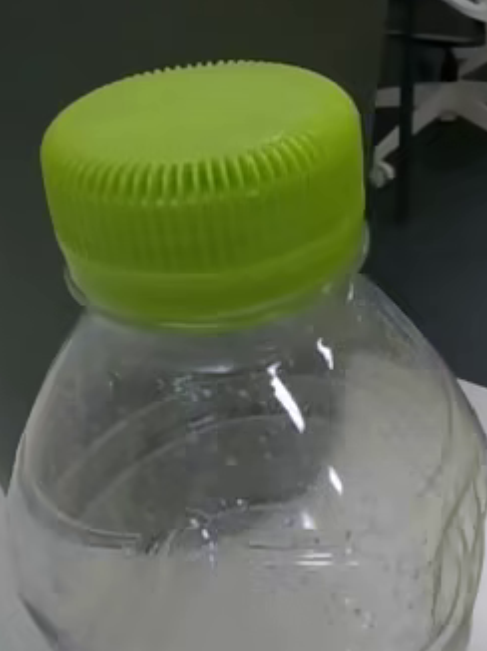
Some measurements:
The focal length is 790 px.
Question: Depth to point 466,190, please.
a: 4.0 m b: 1.1 m c: 2.1 m d: 0.6 m
Answer: c

Question: what is distance of point 34,148 to the camera
a: 0.1 m b: 0.4 m c: 0.2 m d: 0.3 m
Answer: c

Question: Is point 68,646 nearer the camera than point 468,226 is?
a: Yes b: No
Answer: a

Question: farther from camera: point 376,194 or point 88,164?
a: point 88,164 b: point 376,194
Answer: b

Question: Please tell me the depth of point 462,256 as seen from the camera.
a: 0.9 m b: 2.6 m c: 1.3 m d: 1.8 m
Answer: d

Question: distance point 34,148 and point 466,190
a: 2.0 m b: 2.9 m
Answer: a

Question: how far is point 88,164 from point 376,194 in real life
a: 6.5 m b: 11.4 m c: 2.1 m d: 3.7 m
Answer: c

